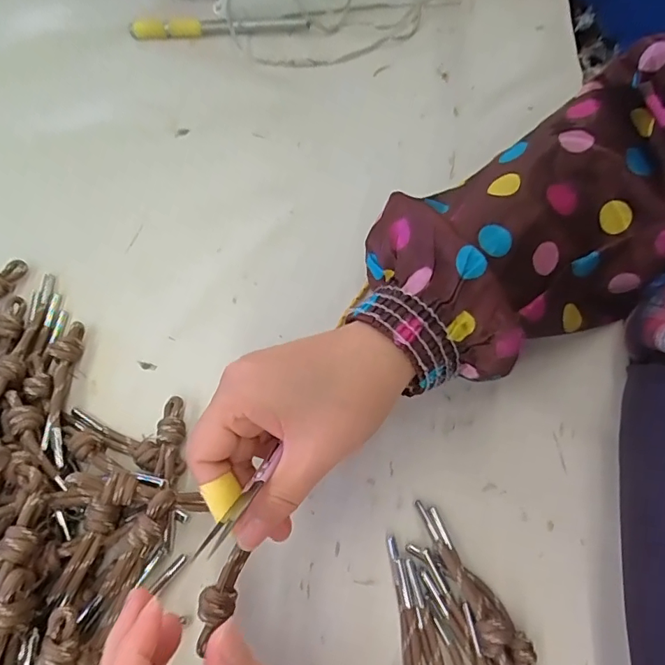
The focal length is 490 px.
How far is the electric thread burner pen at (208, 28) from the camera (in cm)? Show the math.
Edge pixels: (129, 30), (310, 24)
Physical size across the view: about 15.1 cm
Apparent size = sqrt((310 - 129)^2 + (30 - 24)^2) = 181 px
Depth = focal length * physical size / apparent size = 490 * 15.1 / 181 = 40.9 cm
